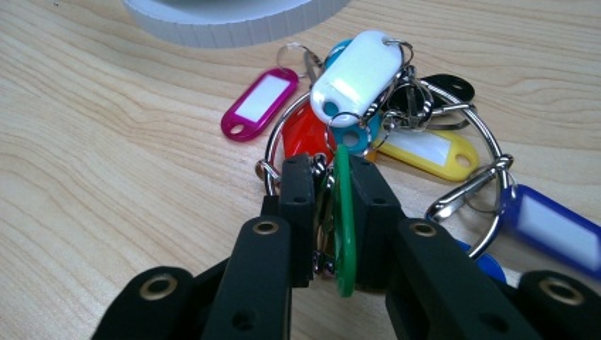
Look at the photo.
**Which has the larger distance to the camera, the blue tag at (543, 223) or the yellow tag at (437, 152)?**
yellow tag

